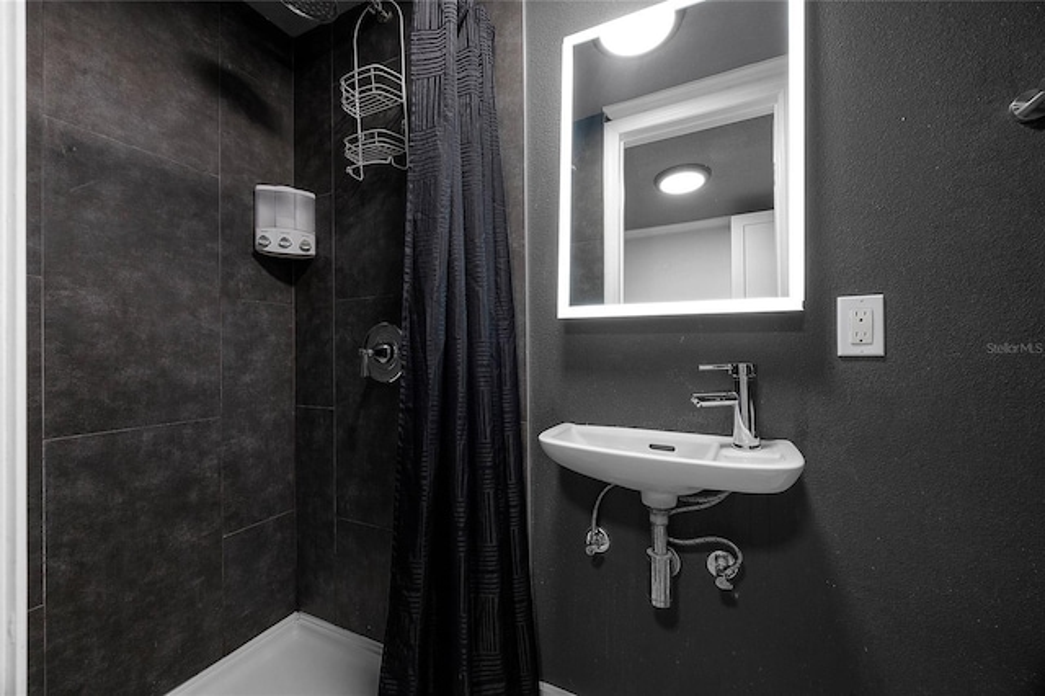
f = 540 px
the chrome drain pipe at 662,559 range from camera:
1049 millimetres
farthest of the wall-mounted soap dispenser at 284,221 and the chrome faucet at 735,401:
the wall-mounted soap dispenser
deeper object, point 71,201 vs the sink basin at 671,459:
point 71,201
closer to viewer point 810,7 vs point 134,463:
point 810,7
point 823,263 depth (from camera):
985 millimetres
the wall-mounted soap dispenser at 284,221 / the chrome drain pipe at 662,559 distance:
1221 millimetres
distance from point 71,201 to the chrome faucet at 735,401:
1343 millimetres
